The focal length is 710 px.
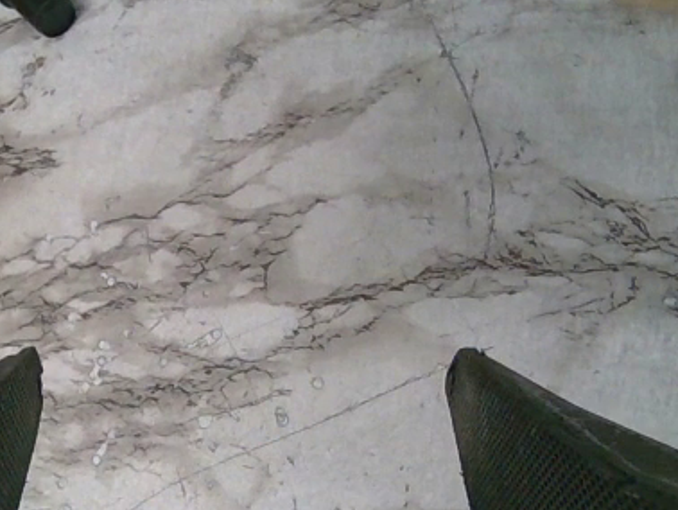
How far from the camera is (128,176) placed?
36.2 centimetres

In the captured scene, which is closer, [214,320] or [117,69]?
[214,320]

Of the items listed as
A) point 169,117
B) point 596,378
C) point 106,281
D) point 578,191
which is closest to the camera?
point 596,378

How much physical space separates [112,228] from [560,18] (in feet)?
0.78

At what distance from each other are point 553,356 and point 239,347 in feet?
0.44

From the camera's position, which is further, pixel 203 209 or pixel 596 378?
pixel 203 209

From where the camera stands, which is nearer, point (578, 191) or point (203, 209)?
point (578, 191)

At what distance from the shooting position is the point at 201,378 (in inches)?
12.66

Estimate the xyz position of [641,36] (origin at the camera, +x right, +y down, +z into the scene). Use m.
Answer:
(0.133, -0.096, 0.333)

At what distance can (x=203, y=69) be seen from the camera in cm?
37.3

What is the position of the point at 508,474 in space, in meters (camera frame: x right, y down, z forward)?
(0.027, 0.036, 0.116)

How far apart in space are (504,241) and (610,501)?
238 mm

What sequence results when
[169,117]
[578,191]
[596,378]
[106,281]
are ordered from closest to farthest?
[596,378], [578,191], [106,281], [169,117]

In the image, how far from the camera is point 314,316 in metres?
0.32

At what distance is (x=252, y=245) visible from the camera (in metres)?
0.34

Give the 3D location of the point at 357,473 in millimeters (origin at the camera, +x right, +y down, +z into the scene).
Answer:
(8, 92, 297)

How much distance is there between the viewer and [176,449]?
0.31 meters

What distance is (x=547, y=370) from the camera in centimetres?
29.7

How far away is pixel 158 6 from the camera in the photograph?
0.39 metres

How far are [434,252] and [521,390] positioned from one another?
204 millimetres

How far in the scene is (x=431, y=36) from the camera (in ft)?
1.16

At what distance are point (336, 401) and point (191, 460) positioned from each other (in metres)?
0.07

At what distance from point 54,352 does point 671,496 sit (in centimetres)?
31.7
